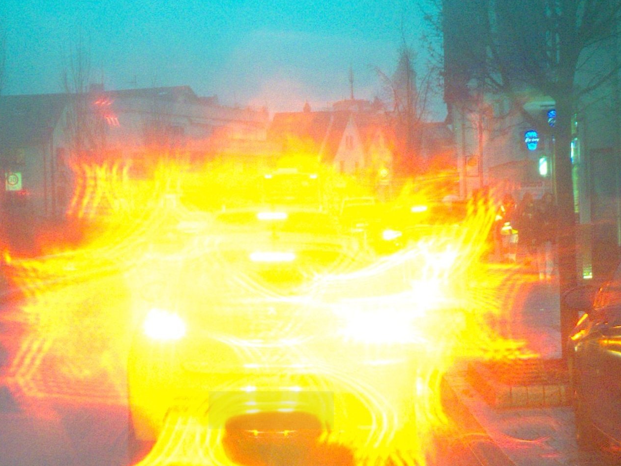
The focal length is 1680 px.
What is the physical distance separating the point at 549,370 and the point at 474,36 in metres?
2.89

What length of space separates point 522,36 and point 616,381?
5.14 meters

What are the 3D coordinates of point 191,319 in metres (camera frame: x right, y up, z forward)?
(-0.68, -0.49, 9.57)

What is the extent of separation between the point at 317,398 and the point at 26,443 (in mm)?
3260

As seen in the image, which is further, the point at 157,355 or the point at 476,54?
the point at 476,54

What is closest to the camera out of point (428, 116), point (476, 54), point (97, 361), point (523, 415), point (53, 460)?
point (97, 361)

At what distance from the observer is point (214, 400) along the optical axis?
936 centimetres

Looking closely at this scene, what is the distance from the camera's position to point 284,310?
945 cm

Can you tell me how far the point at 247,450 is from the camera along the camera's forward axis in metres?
9.34

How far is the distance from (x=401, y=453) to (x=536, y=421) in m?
3.70

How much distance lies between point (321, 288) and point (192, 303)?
0.74 m

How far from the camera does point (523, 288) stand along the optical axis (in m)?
40.3

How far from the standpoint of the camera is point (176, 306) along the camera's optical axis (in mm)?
11720

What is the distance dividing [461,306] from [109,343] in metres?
12.7

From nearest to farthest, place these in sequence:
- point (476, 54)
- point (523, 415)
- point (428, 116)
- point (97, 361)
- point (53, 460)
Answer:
point (97, 361) → point (53, 460) → point (523, 415) → point (476, 54) → point (428, 116)

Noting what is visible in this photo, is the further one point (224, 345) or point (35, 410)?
point (35, 410)

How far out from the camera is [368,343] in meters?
9.44

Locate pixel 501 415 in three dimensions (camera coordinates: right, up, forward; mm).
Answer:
(1487, -1410, 13148)

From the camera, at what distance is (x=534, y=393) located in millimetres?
13472

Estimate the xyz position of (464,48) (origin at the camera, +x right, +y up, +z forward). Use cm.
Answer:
(132, 157, 1447)

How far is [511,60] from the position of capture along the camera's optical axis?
46.8 ft

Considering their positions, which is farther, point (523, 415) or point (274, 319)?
point (523, 415)

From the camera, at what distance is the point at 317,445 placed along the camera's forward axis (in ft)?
30.7
